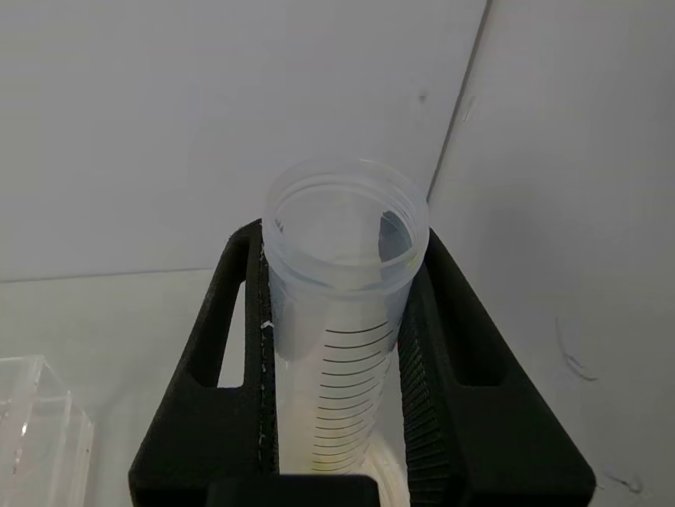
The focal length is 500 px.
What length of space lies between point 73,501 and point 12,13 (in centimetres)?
21.2

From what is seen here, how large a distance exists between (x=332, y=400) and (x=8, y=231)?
240 millimetres

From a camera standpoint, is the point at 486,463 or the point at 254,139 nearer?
the point at 486,463

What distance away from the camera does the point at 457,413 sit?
0.078 meters

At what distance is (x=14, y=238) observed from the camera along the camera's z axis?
0.888 feet

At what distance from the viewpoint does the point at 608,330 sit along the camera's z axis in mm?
165

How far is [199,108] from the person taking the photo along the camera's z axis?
23.2 cm

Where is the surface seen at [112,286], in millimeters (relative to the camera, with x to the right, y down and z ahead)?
(-143, 21, 304)

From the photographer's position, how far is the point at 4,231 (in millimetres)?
266

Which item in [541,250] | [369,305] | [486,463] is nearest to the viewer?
[486,463]

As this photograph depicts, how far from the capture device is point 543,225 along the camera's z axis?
0.195m

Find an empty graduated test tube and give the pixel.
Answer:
(343, 280)

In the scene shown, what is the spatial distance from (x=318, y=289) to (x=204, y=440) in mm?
37

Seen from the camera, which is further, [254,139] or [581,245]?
[254,139]

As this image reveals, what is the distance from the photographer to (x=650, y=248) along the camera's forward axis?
0.146m

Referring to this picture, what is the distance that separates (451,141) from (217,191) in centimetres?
12.8

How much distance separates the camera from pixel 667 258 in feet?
0.463

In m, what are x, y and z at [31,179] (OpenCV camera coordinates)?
(-0.158, -0.038, 0.244)
